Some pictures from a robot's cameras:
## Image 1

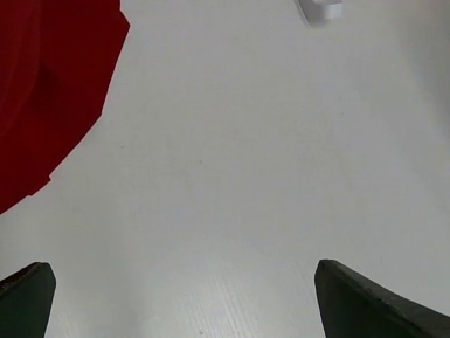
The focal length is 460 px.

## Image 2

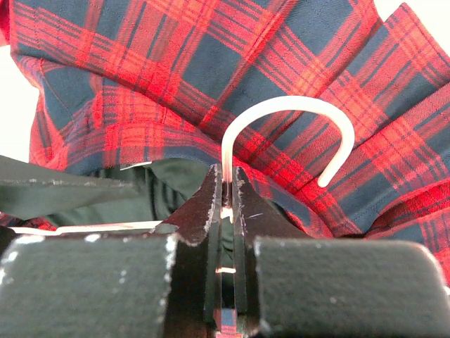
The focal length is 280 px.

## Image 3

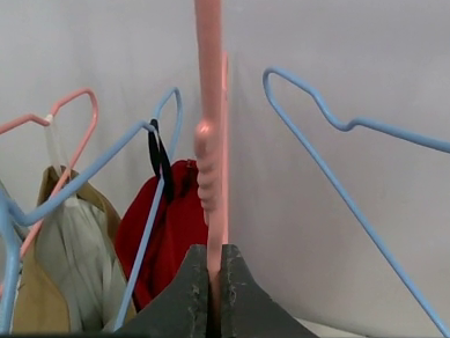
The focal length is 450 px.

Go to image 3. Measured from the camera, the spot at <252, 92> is 370 mm away.
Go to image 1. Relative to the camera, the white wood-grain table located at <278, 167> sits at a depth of 428 mm.
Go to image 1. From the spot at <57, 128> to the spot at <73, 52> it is 66 mm.
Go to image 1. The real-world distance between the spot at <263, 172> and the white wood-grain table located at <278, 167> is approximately 17 mm.
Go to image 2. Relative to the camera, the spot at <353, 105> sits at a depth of 257 mm.
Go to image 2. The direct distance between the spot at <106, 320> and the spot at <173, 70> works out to 279 mm.
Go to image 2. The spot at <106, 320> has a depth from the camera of 33 mm.
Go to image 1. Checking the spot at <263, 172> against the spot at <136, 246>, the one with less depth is the spot at <136, 246>.
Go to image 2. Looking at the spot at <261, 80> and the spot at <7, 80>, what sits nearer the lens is the spot at <261, 80>.
